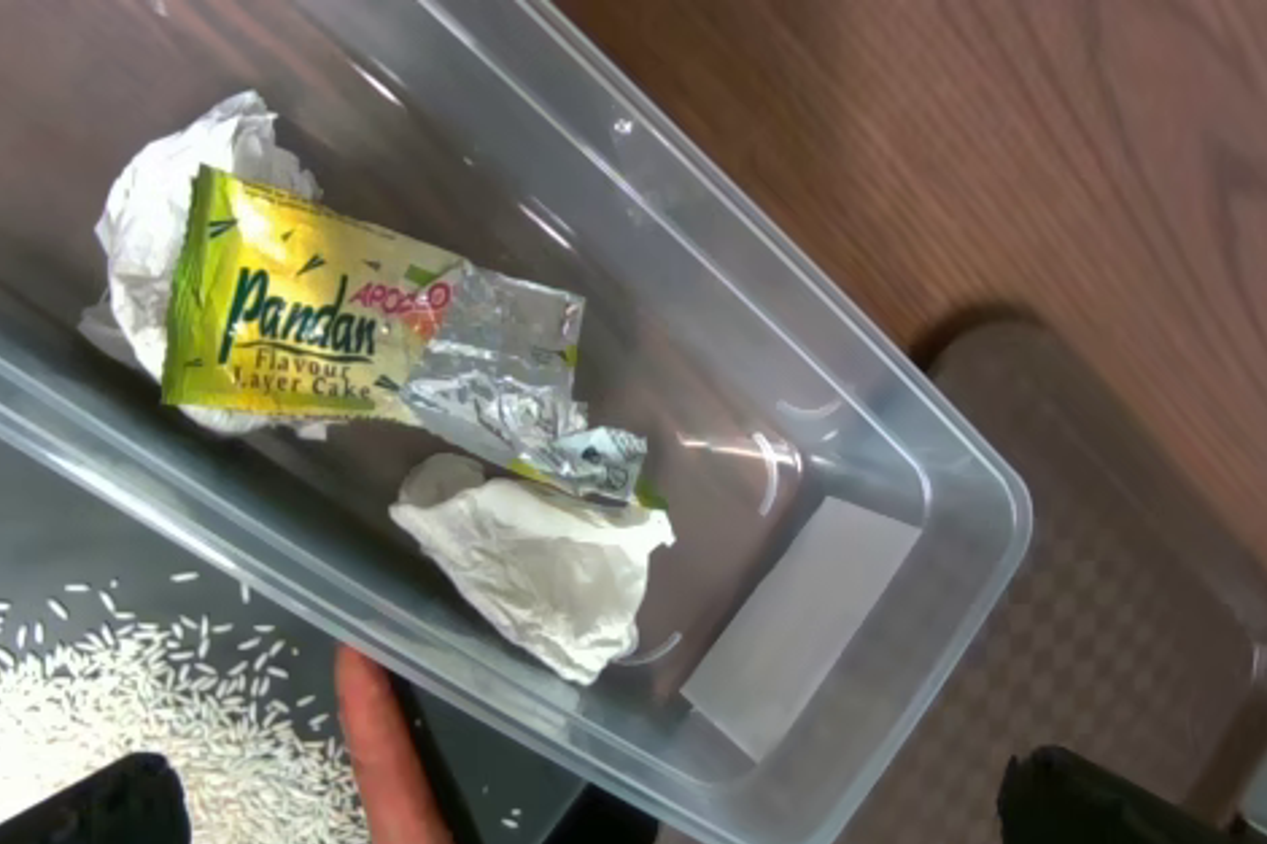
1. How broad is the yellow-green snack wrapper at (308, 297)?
The width across the yellow-green snack wrapper at (308, 297) works out to 0.067 m.
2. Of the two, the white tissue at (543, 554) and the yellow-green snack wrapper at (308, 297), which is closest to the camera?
The white tissue at (543, 554) and the yellow-green snack wrapper at (308, 297) differ in depth, and the closer of them is the yellow-green snack wrapper.
